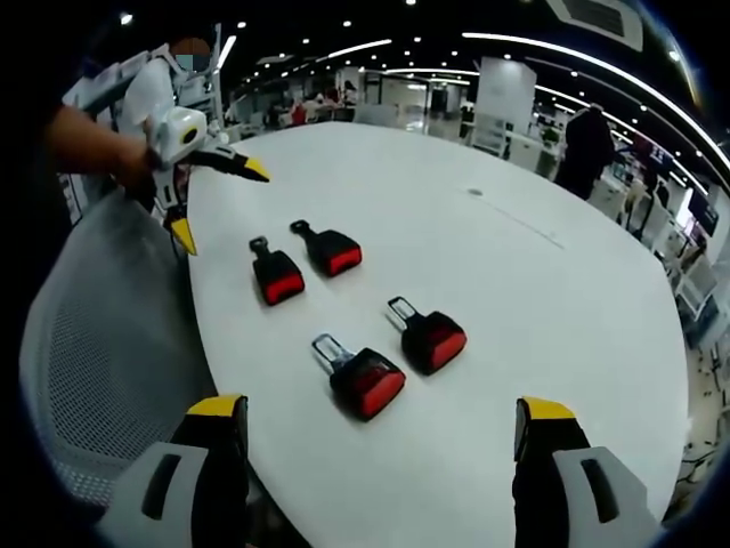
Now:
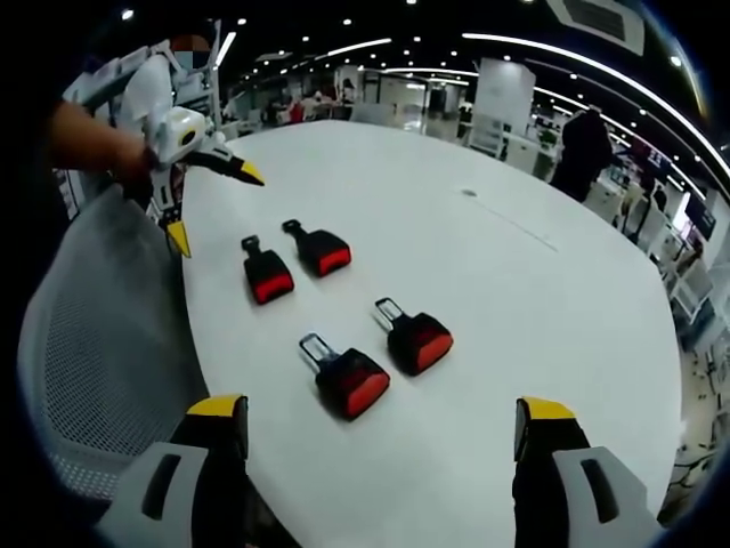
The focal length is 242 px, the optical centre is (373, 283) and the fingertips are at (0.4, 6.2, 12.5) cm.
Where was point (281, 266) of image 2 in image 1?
[291, 266]
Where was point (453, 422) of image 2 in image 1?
[468, 421]
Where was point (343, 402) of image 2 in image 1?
[358, 403]
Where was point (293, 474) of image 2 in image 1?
[305, 477]
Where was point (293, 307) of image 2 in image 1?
[305, 308]
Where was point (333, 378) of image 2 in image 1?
[347, 379]
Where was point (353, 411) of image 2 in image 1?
[368, 412]
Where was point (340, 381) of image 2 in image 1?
[354, 382]
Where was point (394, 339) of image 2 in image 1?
[408, 338]
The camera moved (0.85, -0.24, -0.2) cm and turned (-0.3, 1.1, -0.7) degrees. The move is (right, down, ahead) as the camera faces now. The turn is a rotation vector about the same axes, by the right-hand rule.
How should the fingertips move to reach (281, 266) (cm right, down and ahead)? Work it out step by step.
Match in image 1: (291, 266)
Lens distortion: small
Corrected for the turn = (291, 266) rotated by (0.3, -1.1, 0.7) degrees = (286, 264)
Shift in x = 286 - 281 = 5 px, too small to triangulate
Estimated depth ≈ 27.7 cm
Right of the camera ≈ -11.2 cm
Down from the camera ≈ -2.0 cm
From the fingertips = (right, down, depth) - fingertips = (-11.2, -2.0, 27.7) - (0.4, 6.2, 12.5) = (-11.6, -8.2, 15.2) cm
Between the fingers? no
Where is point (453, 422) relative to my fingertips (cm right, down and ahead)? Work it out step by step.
Match in image 1: (468, 421)
Lens distortion: too large to triangulate
Estimated depth ≈ 18.8 cm
Right of the camera ≈ 7.4 cm
Down from the camera ≈ 12.9 cm
From the fingertips = (right, down, depth) - fingertips = (7.4, 12.9, 18.8) - (0.4, 6.2, 12.5) = (7.0, 6.7, 6.3) cm
Between the fingers? no
